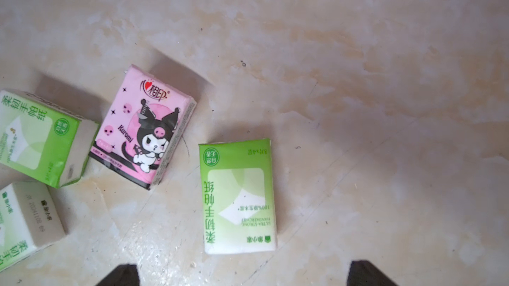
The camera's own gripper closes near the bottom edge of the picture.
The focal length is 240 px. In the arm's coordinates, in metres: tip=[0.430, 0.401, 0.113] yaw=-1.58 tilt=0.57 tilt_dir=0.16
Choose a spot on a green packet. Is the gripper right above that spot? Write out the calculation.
Green packet: at (239, 215)
Spot straight below the gripper: (251, 238)
Error right in the image ≈ -0.008 m
Error up in the image ≈ 0.014 m
Image right, in the arm's axes = (cos(yaw), sin(yaw)) = (cos(-1.58), sin(-1.58)) = (-0.009, -1.000)
Image up, in the arm's axes = (-sin(yaw), cos(yaw)) = (1.000, -0.009)
Move = error right × image right + error up × image up = -0.008 × (-0.009, -1.000) + 0.014 × (1.000, -0.009) = (0.014, 0.008) m
Target = tip + move = (0.430, 0.401) + (0.014, 0.008) = (0.444, 0.409) m
Length of the move = √(0.014² + 0.008²) = 0.016 m
Lined up (within 0.02 m)? 0.016 < 0.02, so yes
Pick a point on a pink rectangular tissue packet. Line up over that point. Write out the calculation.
Pink rectangular tissue packet: at (143, 127)
Spot straight below the gripper: (251, 238)
Error right in the image ≈ -0.079 m
Error up in the image ≈ 0.071 m
Image right, in the arm's axes = (cos(yaw), sin(yaw)) = (cos(-1.58), sin(-1.58)) = (-0.009, -1.000)
Image up, in the arm's axes = (-sin(yaw), cos(yaw)) = (1.000, -0.009)
Move = error right × image right + error up × image up = -0.079 × (-0.009, -1.000) + 0.071 × (1.000, -0.009) = (0.072, 0.078) m
Target = tip + move = (0.430, 0.401) + (0.072, 0.078) = (0.502, 0.479) m
Length of the move = √(0.072² + 0.078²) = 0.106 m
Lined up before moving (within 0.02 m)? 0.106 ≥ 0.02, so no
